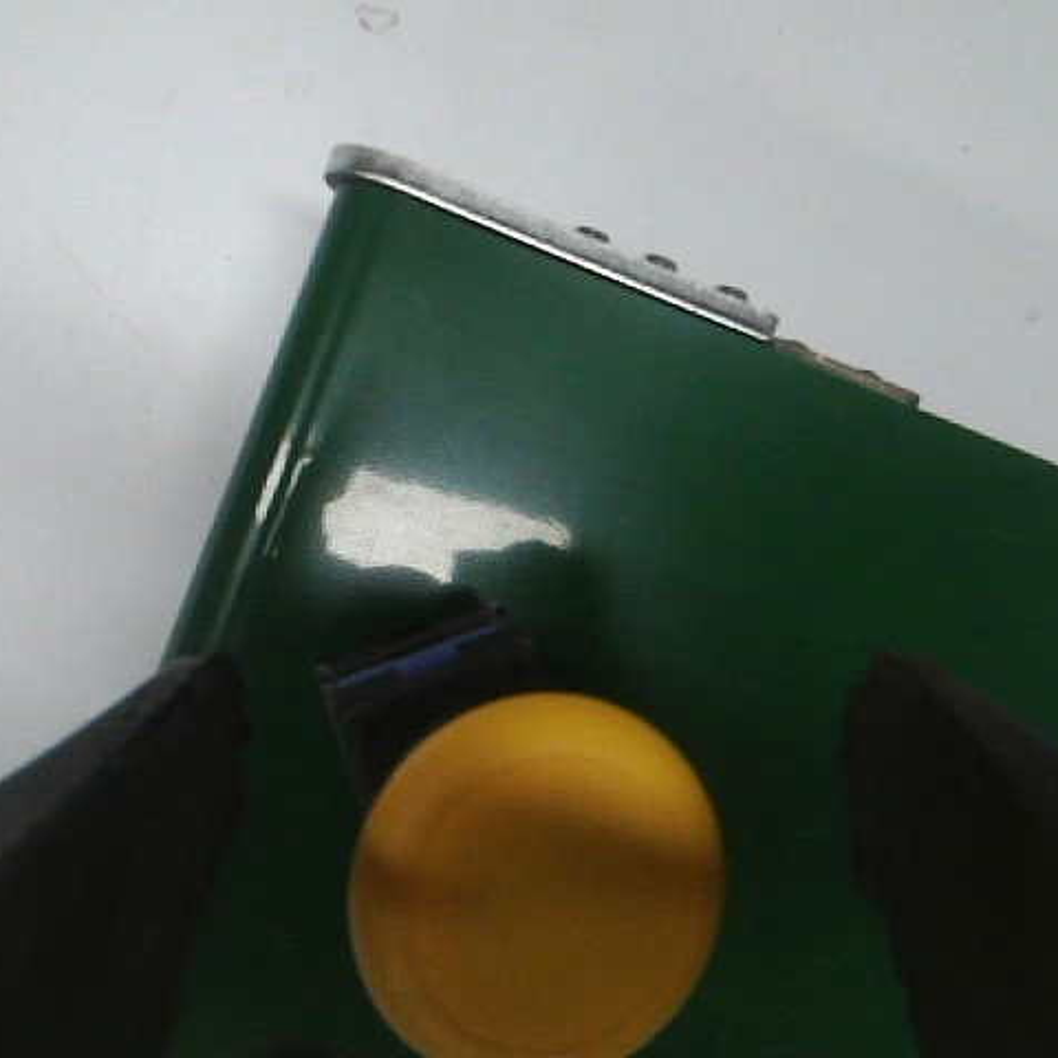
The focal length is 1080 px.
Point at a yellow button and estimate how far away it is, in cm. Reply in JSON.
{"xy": [536, 887], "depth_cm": 11.5}
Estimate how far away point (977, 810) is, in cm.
9.4
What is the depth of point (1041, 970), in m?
0.084
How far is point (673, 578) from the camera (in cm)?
19.1
